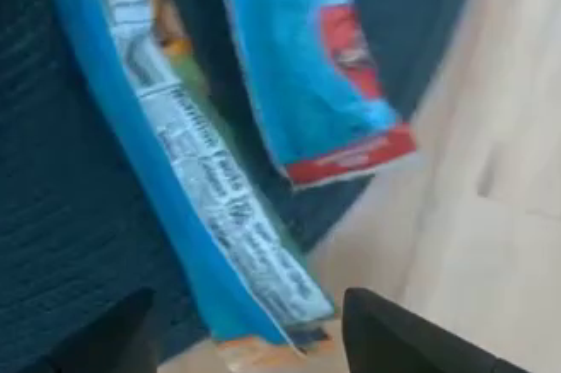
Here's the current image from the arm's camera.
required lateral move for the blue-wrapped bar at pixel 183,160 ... Left
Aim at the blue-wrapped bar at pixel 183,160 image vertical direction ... Up
